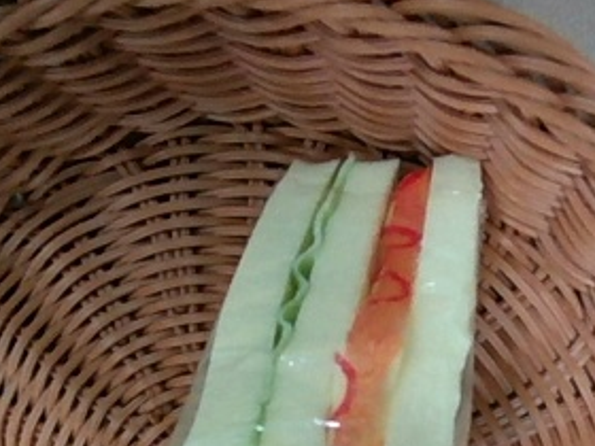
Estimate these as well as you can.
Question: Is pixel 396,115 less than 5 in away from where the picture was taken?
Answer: No

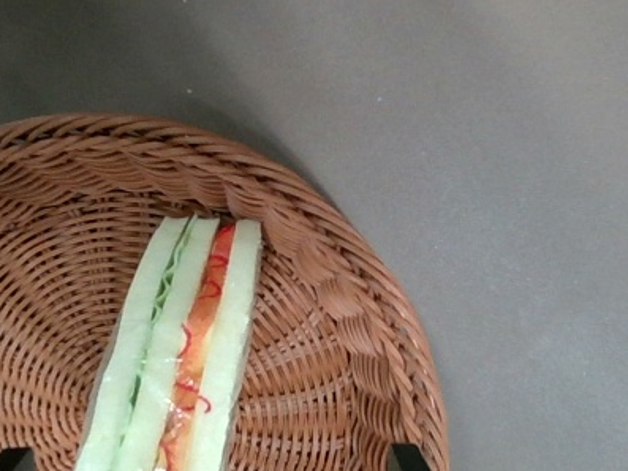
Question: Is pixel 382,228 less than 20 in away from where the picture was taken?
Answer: Yes

